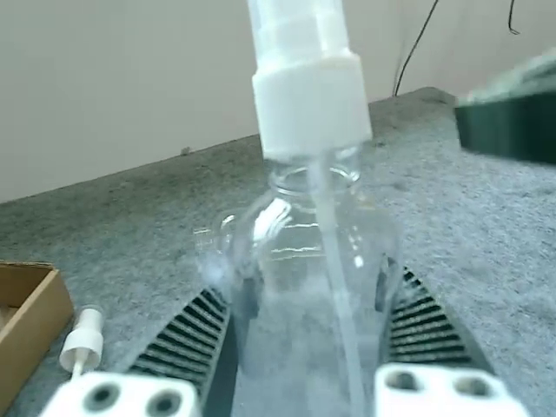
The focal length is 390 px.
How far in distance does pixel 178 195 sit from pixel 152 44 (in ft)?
0.539

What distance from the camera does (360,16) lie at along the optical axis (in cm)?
56.8

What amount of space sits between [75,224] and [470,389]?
38.1 cm

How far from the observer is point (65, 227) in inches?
14.74

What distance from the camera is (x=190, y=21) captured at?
17.12 inches

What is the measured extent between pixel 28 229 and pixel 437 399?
401 millimetres

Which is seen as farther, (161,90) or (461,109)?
(161,90)

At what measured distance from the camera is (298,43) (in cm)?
7.1

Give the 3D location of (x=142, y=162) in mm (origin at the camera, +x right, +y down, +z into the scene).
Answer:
(-164, -55, 478)

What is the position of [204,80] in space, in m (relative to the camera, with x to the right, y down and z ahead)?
(-0.089, -0.154, 0.476)

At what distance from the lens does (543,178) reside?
442 millimetres

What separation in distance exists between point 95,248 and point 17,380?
0.135m

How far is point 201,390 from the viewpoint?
8.4 cm

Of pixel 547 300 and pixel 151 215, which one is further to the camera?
pixel 151 215

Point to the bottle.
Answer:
[303, 261]

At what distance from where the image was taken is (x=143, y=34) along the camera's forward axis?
1.362 feet

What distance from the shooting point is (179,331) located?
0.328 ft

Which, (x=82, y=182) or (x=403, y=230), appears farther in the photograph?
(x=82, y=182)
